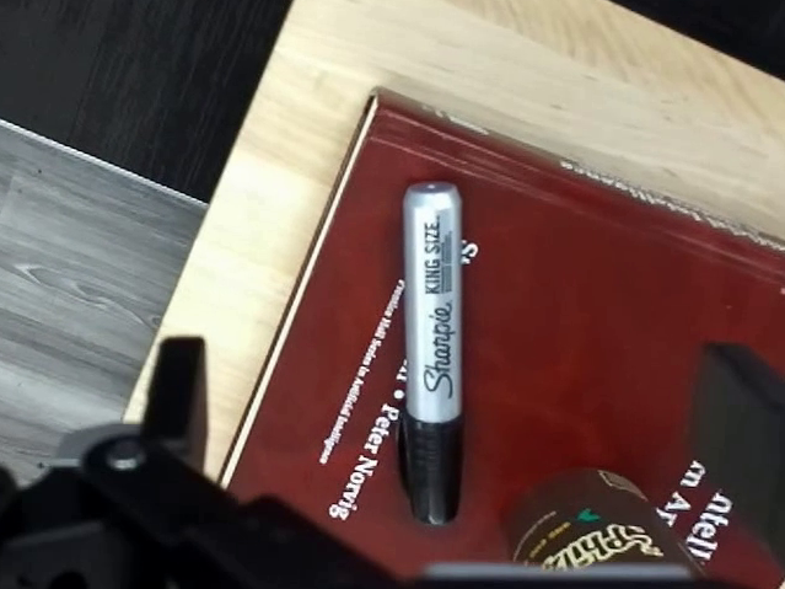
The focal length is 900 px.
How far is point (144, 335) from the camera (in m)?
1.381
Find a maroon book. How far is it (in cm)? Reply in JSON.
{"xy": [585, 301], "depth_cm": 34.9}
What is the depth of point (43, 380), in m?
1.411
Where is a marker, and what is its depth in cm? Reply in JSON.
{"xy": [433, 308], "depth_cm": 33.1}
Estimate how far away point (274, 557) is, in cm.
9.0
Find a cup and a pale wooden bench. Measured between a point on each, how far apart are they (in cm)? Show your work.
Cup: pixel (579, 531), depth ≈ 33.5 cm
Pale wooden bench: pixel (511, 17), depth ≈ 35.1 cm
Offset in the image plane ≈ 19.7 cm
Depth offset = 35.1 − 33.5 = 1.6 cm
Distance = √(offset in the image plane² + depth offset²) = √(19.7² + 1.6²) = 19.8 cm
